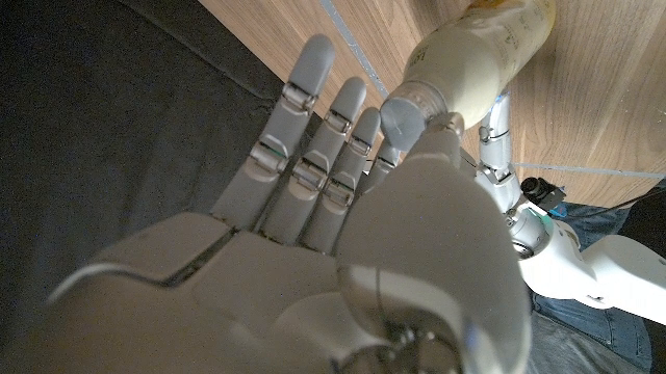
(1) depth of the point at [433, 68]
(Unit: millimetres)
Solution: Roughly 137 mm.
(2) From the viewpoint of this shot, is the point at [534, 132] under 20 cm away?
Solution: Nope
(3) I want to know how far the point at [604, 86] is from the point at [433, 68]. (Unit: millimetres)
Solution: It's about 389 mm.
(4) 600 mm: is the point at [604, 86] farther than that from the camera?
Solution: Nope
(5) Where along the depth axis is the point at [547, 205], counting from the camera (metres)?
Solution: The depth is 0.264 m.
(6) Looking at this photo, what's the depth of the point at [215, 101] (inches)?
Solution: Approximately 19.3 in.
